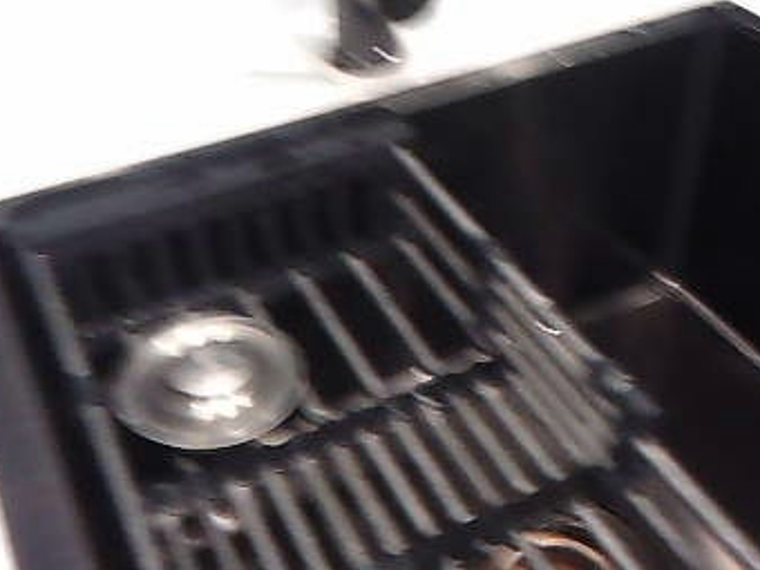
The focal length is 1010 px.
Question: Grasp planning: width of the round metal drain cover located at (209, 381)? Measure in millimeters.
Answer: 88 mm

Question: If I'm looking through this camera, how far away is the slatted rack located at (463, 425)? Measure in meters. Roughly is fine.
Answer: 0.48 m

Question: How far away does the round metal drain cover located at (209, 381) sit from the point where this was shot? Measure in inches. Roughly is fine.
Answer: 19 in

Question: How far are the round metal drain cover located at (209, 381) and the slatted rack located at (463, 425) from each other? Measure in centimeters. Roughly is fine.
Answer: 12 cm

